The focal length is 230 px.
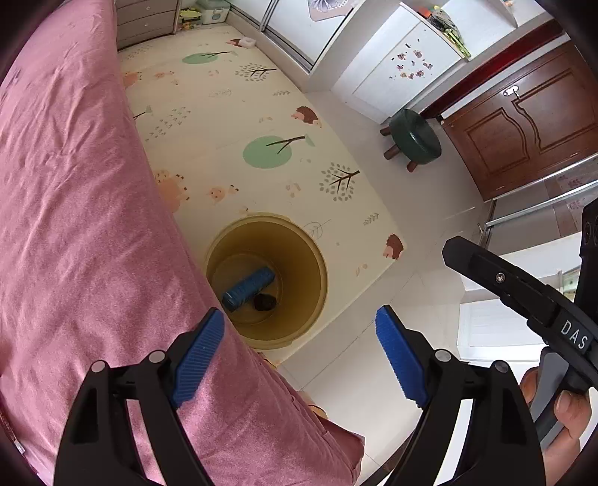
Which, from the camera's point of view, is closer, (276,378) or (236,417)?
(236,417)

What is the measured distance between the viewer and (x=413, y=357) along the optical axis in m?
0.073

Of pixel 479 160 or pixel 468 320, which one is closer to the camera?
pixel 468 320

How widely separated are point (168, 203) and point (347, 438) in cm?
79.2

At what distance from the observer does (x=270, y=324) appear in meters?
0.625

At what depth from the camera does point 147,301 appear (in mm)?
173

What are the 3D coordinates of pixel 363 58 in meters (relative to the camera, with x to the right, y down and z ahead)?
(0.326, -0.993, 0.847)

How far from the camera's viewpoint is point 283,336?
48.2 centimetres

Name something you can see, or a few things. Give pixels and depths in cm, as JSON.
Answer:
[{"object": "play mat", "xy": [224, 111], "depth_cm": 81.1}]

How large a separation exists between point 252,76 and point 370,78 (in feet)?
2.029

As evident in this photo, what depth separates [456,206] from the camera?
4.683 feet

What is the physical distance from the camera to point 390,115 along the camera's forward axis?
1128 millimetres

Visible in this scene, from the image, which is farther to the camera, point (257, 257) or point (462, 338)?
point (462, 338)

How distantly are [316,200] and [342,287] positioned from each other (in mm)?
351

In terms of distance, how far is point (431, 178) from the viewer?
134.5 centimetres

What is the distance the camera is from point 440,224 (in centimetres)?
126.0

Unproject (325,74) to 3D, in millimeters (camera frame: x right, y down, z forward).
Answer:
(134, -932, 956)

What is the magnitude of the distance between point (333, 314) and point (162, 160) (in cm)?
84.1
